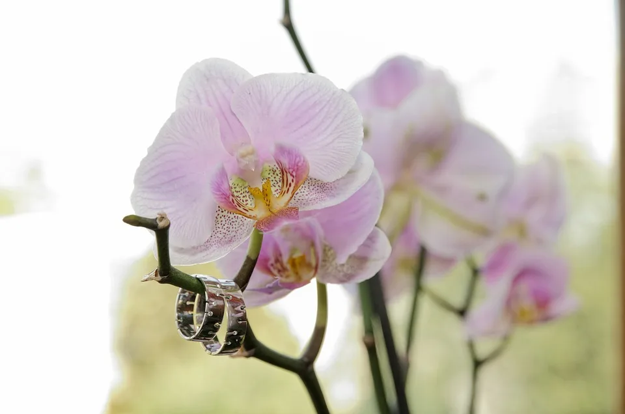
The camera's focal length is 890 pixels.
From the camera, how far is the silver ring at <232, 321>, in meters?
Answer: It's 0.258 meters away.
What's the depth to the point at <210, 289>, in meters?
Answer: Approximately 0.257 meters.
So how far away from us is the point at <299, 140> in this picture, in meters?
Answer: Maybe 0.281 meters.
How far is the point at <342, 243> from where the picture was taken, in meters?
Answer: It's roughly 0.298 meters from the lens.
